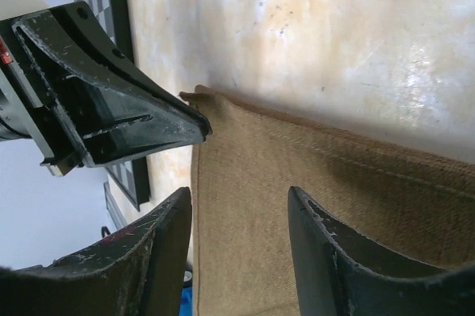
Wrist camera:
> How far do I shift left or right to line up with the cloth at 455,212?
0.072 m to the right
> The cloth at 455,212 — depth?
0.111 m
